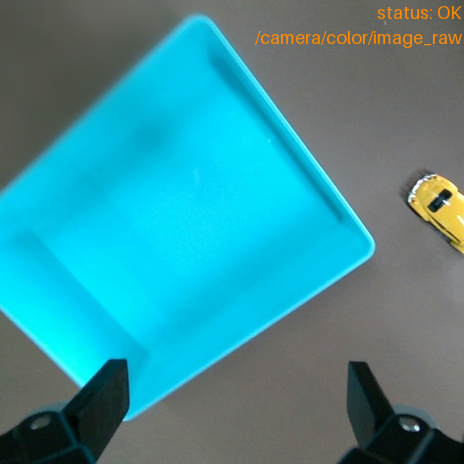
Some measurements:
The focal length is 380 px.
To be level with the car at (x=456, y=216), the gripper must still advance 224mm.
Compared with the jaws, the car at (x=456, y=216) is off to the right.
